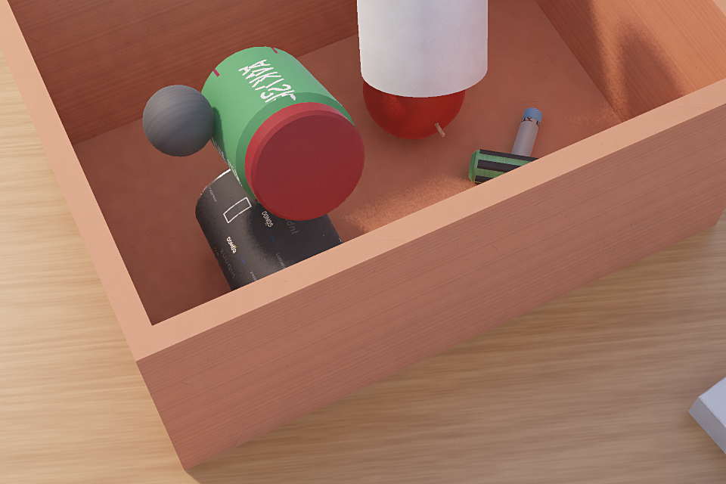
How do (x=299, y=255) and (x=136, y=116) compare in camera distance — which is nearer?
(x=299, y=255)

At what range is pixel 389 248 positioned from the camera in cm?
58.3

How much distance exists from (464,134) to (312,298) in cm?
26.6

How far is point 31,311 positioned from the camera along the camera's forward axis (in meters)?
0.755

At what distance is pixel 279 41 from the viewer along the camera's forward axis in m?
0.821

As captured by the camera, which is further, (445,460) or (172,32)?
(172,32)

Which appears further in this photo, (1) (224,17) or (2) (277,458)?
(1) (224,17)

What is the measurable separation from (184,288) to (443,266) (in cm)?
20.4

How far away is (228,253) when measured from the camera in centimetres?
70.7

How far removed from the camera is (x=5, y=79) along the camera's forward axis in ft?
2.760

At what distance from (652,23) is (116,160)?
0.364 meters

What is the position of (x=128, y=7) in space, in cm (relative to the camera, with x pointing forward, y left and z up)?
(72.4, 14.4, 14.4)

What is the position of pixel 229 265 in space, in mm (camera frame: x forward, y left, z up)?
(707, 80, -14)

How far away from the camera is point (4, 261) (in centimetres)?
77.2

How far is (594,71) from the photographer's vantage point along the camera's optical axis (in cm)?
82.7

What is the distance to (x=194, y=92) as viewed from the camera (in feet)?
2.130

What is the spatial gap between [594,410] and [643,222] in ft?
0.389

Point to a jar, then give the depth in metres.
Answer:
(283,134), 0.614 metres
